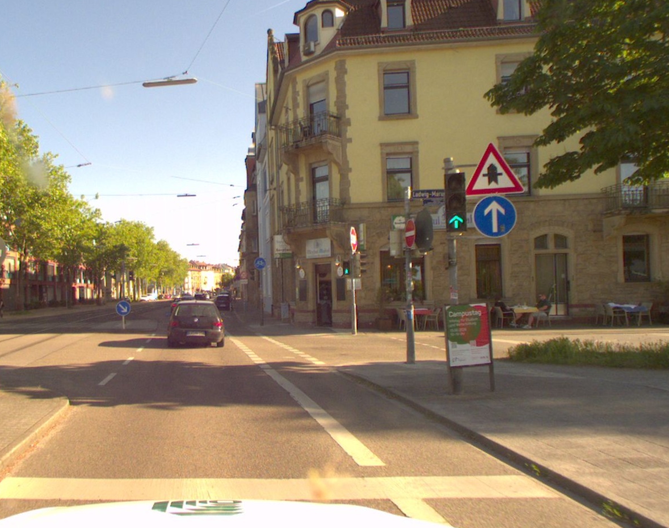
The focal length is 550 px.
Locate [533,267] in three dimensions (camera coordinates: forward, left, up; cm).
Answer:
(2473, -740, -20)

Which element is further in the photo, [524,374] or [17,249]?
[17,249]

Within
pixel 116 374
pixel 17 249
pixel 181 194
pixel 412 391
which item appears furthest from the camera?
pixel 17 249

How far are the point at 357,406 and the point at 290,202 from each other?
19927mm

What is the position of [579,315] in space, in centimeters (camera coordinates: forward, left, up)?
(2486, -908, -208)

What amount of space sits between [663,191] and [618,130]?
1752 cm

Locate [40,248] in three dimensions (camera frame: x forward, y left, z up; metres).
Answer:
(52.54, 30.86, 1.77)

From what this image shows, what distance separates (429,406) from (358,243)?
1652cm

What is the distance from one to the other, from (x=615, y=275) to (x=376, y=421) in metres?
20.9

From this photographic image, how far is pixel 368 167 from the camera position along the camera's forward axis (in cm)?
2400

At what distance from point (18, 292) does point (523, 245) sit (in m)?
56.1

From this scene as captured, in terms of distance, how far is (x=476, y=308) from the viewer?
23.1 metres

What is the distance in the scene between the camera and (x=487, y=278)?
2891 centimetres

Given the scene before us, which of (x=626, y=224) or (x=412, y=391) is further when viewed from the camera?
(x=626, y=224)

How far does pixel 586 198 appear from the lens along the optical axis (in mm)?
25174

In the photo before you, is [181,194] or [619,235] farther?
[181,194]

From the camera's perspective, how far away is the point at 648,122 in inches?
409

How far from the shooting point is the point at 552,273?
82.2 feet

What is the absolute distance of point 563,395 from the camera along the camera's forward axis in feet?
27.0

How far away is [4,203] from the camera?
3821 cm

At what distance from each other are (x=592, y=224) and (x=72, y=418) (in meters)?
23.1

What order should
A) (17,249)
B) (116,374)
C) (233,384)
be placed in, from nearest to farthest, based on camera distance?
(233,384), (116,374), (17,249)

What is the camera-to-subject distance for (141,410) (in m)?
6.82
